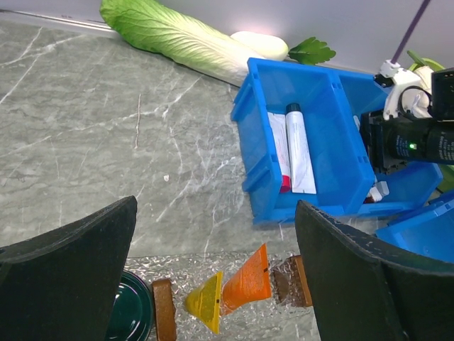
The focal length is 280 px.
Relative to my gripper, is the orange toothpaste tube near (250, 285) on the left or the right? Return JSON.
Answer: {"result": "right"}
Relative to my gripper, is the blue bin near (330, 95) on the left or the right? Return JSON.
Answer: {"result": "right"}
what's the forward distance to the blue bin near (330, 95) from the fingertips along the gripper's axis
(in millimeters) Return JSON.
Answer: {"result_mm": 309}
